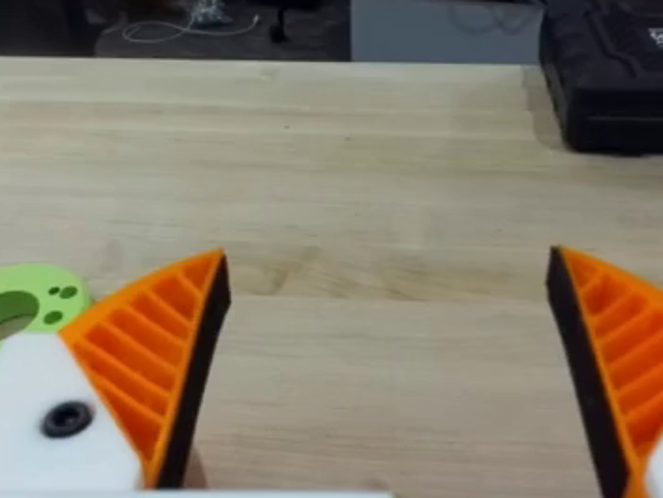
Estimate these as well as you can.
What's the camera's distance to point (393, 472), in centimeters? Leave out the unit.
32.0
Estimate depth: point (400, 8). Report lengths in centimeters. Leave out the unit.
152.5
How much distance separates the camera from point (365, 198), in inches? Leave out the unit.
19.1
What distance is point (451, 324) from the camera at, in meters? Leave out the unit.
0.388
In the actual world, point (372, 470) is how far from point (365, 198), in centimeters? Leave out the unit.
21.4
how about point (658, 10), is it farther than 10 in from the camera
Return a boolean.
True
